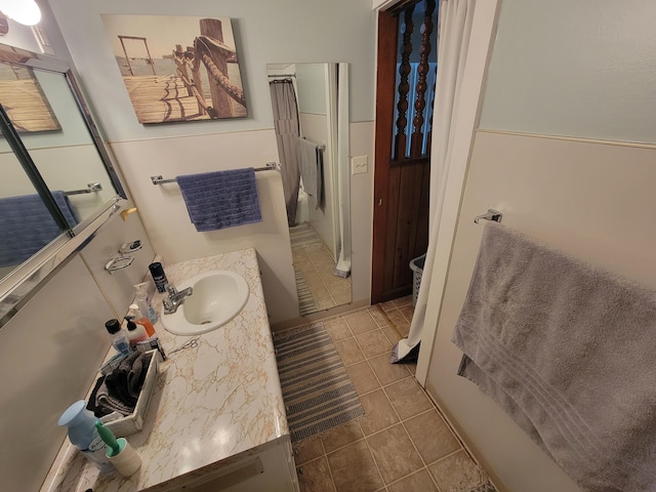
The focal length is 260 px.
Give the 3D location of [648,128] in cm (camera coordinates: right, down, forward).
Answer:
(60, -22, 49)

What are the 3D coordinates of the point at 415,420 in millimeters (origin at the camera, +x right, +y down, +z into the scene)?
(473, 943, 1417)

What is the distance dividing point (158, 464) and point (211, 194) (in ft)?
3.57

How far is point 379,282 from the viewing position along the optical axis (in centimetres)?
210

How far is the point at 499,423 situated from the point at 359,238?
47.4 inches

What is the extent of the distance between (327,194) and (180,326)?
5.15 ft

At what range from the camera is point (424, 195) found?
6.19ft

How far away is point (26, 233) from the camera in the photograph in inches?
28.0

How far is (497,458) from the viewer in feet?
3.61

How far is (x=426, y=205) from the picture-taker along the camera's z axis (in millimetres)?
1932

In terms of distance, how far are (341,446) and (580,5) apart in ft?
5.79

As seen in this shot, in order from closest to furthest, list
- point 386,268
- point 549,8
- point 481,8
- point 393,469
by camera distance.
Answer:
1. point 549,8
2. point 481,8
3. point 393,469
4. point 386,268

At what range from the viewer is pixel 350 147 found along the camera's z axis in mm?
1541

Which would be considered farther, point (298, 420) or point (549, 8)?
point (298, 420)

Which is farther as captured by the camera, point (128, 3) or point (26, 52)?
point (128, 3)

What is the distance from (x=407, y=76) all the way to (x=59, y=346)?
1.88 metres

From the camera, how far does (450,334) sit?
3.89ft

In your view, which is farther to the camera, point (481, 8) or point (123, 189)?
point (123, 189)

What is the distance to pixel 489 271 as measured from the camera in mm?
814

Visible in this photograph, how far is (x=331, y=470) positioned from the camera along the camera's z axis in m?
1.25

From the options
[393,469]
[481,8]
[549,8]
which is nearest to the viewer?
[549,8]

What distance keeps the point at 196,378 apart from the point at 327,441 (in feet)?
2.90

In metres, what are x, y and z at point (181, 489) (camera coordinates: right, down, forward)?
(-0.37, 0.61, 0.66)
